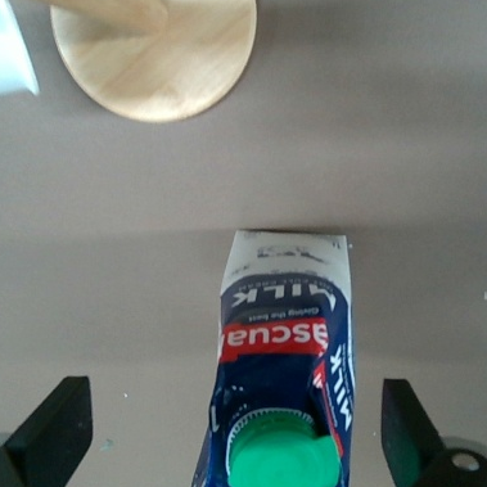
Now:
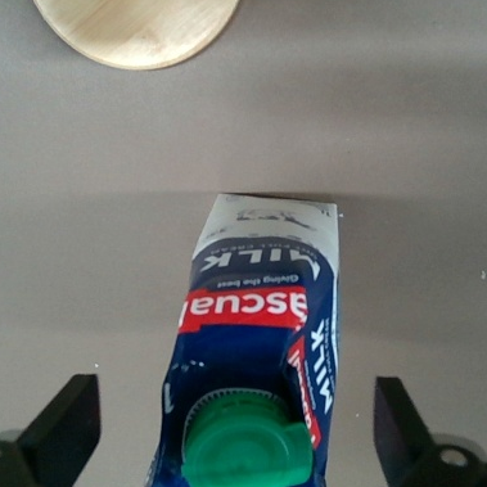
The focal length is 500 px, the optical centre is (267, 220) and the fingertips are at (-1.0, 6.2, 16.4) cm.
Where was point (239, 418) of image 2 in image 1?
[275, 434]
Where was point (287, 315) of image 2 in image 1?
[310, 343]
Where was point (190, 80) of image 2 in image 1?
[208, 129]
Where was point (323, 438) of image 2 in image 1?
[345, 452]
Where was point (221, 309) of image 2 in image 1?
[254, 340]
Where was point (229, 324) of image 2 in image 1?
[261, 353]
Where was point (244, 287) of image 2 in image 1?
[272, 320]
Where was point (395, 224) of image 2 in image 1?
[400, 251]
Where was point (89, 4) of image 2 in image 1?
[115, 66]
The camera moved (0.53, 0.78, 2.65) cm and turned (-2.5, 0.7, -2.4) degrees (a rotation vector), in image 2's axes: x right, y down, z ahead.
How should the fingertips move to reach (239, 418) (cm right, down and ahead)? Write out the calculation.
Match in image 1: (275, 434)
Lens distortion: small
Corrected for the turn = (275, 434) rotated by (2.5, -0.7, 2.4) degrees = (260, 409)
Shift in x = 260 - 239 = 21 px
Pixels from centre = 260 - 267 = -7 px
Depth = (focal length × move right - pixels from centre × move ahead) / shift = (500 × 0.53 - (-7) × 2.65) / 21 = (265 - (-18.55)) / 21 = 283.55 / 21 = 13.5 cm
Right of the camera = (x - centre x) × depth / focal length = (239 - 267) × 13.5 / 500 = -0.8 cm
Down from the camera = (y - centre y) × depth / focal length = (418 - 220) × 13.5 / 500 = 5.3 cm
Offset = (right, down, depth) - fingertips = (-0.8, 5.3, 13.5) - (-1.0, 6.2, 16.4) = (0.2, -0.9, -2.9) cm
Between the fingers? maybe
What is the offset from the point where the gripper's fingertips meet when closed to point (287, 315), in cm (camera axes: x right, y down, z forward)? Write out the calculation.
Match in image 1: (310, 343)
Lens distortion: small
Corrected for the turn = (310, 343) rotated by (2.5, -0.7, 2.4) degrees = (299, 322)
Shift in x = 299 - 287 = 12 px
Pixels from centre = 299 - 267 = 32 px
Depth = (focal length × move right - pixels from centre × move ahead) / shift = (500 × 0.53 - 32 × 2.65) / 12 = (265 - 84.8) / 12 = 180.2 / 12 = 15.0 cm
Right of the camera = (x - centre x) × depth / focal length = (287 - 267) × 15.0 / 500 = 0.6 cm
Down from the camera = (y - centre y) × depth / focal length = (315 - 220) × 15.0 / 500 = 2.9 cm
Offset = (right, down, depth) - fingertips = (0.6, 2.9, 15.0) - (-1.0, 6.2, 16.4) = (1.6, -3.3, -1.4) cm
Between the fingers? no
